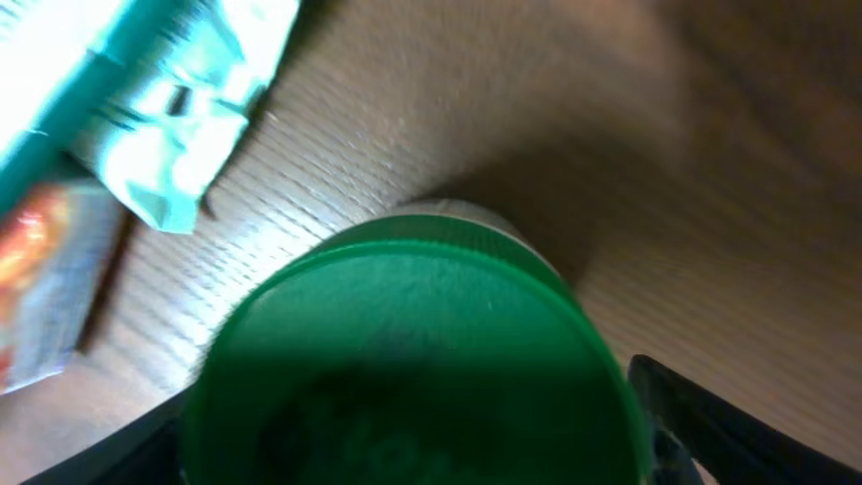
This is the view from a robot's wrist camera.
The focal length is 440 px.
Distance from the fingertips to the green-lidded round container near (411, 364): 39 millimetres.
